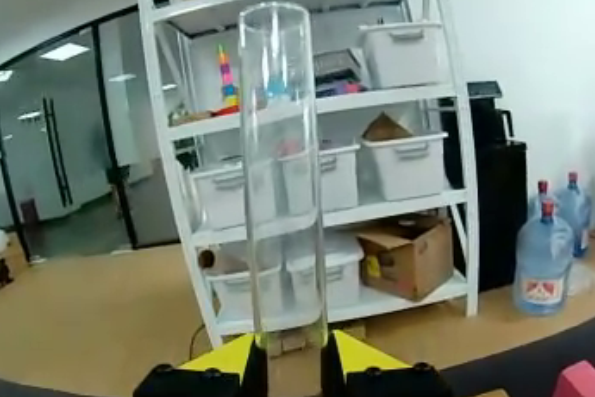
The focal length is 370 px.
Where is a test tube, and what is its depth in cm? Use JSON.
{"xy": [273, 30], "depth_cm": 10.6}
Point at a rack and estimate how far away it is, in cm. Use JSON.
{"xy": [181, 33], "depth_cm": 151.6}
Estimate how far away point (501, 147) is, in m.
1.445
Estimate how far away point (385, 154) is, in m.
1.275
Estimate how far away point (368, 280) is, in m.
1.549
